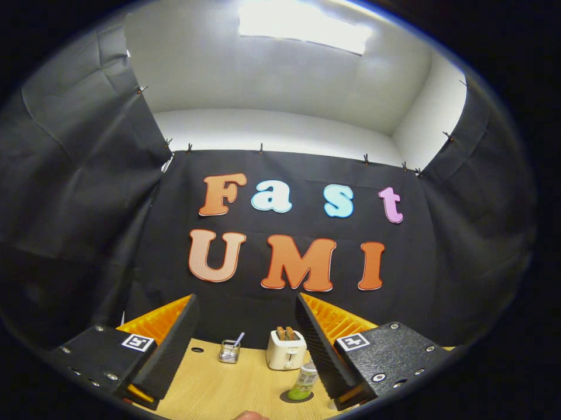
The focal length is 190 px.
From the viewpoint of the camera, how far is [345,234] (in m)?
0.926

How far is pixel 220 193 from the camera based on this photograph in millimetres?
1026

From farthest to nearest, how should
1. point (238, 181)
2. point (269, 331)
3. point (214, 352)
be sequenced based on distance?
point (238, 181)
point (269, 331)
point (214, 352)

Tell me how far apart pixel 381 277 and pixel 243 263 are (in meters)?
0.698

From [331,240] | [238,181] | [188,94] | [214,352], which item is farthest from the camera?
[188,94]

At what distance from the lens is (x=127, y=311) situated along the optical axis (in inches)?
23.00

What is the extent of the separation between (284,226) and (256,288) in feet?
1.192

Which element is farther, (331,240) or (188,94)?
(188,94)

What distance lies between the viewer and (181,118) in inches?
80.21

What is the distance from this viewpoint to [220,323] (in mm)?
671

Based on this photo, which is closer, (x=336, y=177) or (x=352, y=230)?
(x=352, y=230)

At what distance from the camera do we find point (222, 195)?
1022 mm

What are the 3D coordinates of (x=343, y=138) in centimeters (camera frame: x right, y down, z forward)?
(81.0, -100.1, 212.3)

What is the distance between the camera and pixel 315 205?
3.307 ft

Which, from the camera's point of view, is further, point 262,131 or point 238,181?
point 262,131

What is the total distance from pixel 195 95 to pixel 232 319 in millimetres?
2780

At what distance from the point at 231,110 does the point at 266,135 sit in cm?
82.6

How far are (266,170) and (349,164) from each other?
575mm

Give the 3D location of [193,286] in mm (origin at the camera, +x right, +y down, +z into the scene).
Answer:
(-386, 406, 745)

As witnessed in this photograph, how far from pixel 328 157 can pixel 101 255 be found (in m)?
1.479

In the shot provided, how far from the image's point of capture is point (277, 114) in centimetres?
222.8

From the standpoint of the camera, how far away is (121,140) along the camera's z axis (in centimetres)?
62.1

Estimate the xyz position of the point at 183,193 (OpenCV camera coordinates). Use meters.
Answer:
(-0.567, -0.115, 1.020)
